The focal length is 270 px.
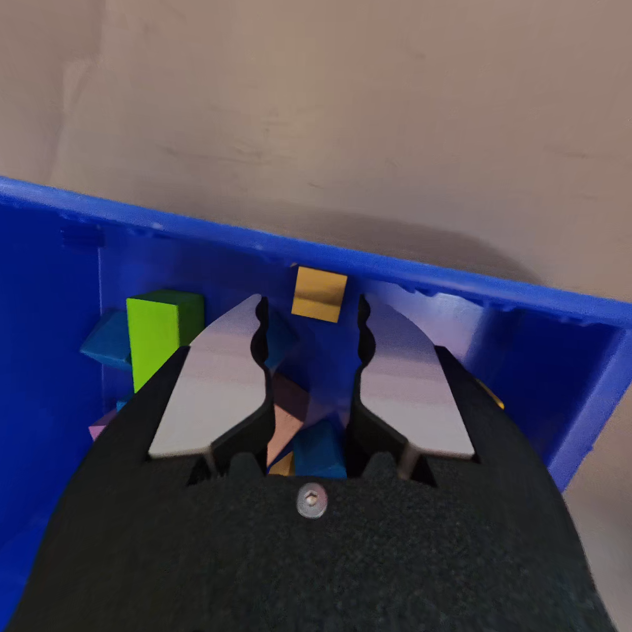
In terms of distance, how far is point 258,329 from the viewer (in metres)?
0.10

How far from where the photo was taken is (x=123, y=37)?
139 mm

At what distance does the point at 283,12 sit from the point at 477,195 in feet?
0.44

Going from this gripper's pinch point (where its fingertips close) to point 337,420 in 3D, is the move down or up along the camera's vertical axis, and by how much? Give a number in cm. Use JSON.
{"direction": "down", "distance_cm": 8.3}

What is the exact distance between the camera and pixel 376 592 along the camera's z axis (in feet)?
0.13

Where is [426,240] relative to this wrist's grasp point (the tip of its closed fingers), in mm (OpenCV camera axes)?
(64, -33, 8)

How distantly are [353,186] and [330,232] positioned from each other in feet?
0.09

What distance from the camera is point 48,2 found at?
0.452ft

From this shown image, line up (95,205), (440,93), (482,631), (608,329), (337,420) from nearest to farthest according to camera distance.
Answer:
(482,631), (95,205), (608,329), (440,93), (337,420)

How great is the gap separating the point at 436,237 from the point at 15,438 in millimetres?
260

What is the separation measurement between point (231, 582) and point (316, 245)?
60mm

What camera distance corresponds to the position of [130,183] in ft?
0.52

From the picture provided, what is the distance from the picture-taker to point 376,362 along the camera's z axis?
8.5cm

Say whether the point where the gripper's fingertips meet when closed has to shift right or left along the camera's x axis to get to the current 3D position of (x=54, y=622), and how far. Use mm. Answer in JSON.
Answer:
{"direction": "left", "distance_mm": 36}

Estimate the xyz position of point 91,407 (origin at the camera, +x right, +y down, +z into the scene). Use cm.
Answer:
(-16.0, 6.5, 18.8)

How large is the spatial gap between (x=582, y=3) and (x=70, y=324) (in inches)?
12.05

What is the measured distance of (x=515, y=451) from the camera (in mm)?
61

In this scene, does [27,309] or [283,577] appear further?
[27,309]

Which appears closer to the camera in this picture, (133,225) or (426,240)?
(133,225)

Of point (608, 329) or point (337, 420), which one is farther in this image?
point (337, 420)

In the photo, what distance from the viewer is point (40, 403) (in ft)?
0.51

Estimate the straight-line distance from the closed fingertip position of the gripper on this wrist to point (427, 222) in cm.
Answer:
7.7

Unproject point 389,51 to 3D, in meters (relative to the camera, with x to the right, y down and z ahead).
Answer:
(0.036, -0.129, 0.130)

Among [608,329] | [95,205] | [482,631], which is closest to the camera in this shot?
[482,631]

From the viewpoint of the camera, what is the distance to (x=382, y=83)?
133 mm

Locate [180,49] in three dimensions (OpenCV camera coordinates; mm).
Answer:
(-71, -139, 138)

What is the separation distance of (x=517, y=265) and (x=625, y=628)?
0.32m
